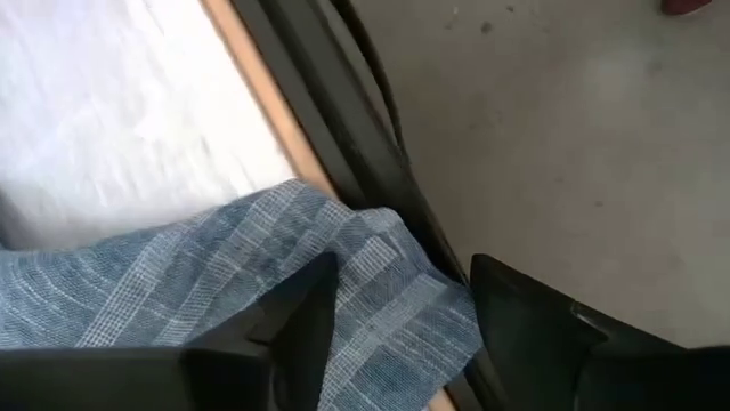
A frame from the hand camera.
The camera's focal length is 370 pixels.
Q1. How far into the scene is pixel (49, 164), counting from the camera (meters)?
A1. 0.119

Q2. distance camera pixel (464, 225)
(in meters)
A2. 0.715

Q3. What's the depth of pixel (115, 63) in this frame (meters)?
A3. 0.109

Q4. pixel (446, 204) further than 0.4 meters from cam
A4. Yep

